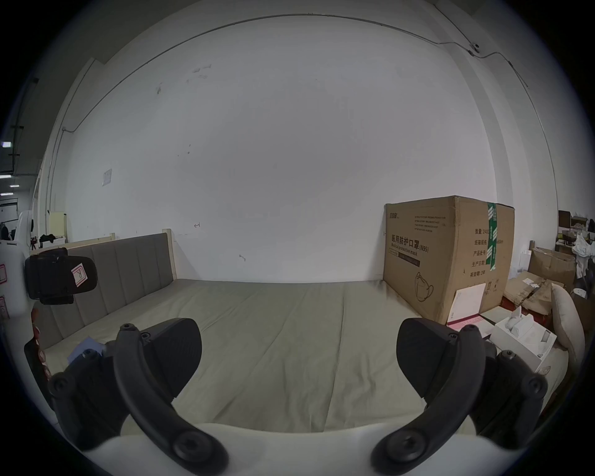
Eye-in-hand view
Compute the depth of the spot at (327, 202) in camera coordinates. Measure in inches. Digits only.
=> 41.2
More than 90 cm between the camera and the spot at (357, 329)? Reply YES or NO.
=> NO
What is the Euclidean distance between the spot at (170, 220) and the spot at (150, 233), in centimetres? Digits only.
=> 28.3
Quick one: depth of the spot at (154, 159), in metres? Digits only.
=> 1.048
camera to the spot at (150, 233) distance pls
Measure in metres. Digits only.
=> 1.120
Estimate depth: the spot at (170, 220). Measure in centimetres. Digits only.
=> 109.9
